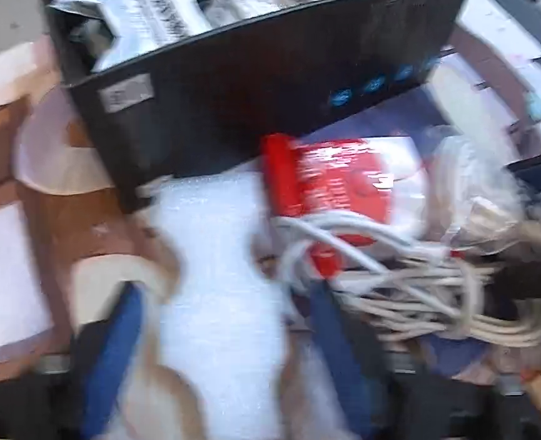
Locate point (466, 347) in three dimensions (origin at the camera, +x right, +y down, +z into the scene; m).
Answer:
(0.080, 0.052, 0.135)

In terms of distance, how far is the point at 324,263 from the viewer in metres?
0.126

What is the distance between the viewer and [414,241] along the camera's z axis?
123mm

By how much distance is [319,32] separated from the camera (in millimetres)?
113

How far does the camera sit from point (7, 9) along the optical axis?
0.204 m

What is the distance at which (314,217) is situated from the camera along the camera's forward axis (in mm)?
122

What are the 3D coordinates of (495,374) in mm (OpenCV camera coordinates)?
(94, 65, 131)

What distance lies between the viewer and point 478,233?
0.418 ft

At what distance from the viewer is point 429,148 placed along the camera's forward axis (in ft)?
0.570

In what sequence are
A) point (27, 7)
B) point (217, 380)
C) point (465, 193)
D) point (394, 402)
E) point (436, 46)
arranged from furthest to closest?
1. point (27, 7)
2. point (436, 46)
3. point (465, 193)
4. point (217, 380)
5. point (394, 402)

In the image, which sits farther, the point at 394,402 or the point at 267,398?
the point at 267,398

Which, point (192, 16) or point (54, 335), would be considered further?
point (192, 16)

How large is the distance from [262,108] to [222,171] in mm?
33

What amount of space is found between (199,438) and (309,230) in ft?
0.260

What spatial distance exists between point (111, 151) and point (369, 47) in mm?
103

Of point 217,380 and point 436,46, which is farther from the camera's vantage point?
point 436,46

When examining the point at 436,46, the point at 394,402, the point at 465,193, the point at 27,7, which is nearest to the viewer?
the point at 394,402

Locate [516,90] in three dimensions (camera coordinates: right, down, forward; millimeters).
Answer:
(164, -79, 204)

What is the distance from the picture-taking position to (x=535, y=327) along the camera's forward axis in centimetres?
12.3

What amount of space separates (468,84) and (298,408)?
0.641 ft

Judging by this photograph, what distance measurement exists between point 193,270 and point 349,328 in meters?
0.054

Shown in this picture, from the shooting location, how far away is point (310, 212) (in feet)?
0.416

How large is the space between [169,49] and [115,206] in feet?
0.257
